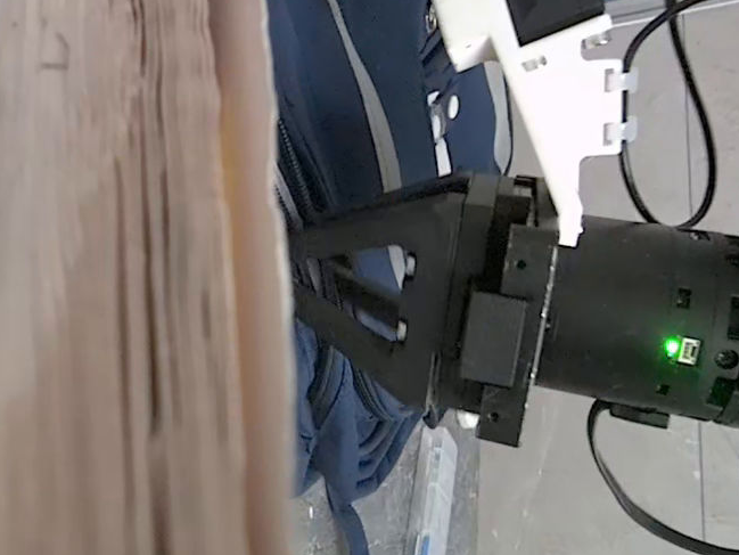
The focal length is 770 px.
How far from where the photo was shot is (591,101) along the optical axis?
263 millimetres

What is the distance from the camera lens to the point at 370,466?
41.4 centimetres

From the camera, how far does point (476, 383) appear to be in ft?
0.825

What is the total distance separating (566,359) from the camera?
0.266m

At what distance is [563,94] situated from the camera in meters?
0.258

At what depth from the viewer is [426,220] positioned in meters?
0.252

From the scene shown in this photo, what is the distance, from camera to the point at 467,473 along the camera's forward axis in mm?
760

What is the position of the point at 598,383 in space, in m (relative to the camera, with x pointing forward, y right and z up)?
(0.268, 0.067, -0.031)

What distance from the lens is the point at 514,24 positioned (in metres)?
0.250

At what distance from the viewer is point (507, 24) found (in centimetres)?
25.0

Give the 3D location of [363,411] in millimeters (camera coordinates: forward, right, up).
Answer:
(396, -7, -62)
